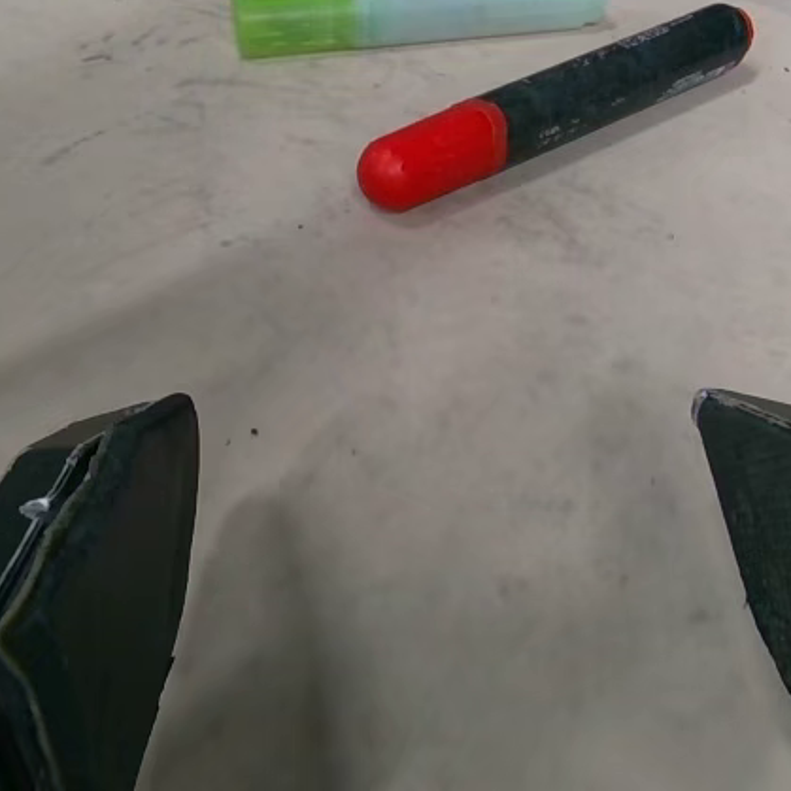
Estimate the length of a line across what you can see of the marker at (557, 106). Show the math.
True size ~ 1.7 cm
Opposite edges: (542, 72), (571, 139)
Apparent size = sqrt((571 - 542)**2 + (139 - 72)**2) = 73 px
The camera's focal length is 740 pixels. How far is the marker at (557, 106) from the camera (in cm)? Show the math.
Depth = focal length * true size / apparent size = 740 * 1.7 / 73 = 17.2 cm
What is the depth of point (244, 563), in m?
0.105
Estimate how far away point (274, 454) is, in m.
0.117
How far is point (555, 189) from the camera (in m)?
0.158
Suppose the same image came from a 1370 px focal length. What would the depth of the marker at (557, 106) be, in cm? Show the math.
Depth = focal length * true size / apparent size = 1370 * 1.7 / 73 = 31.9 cm
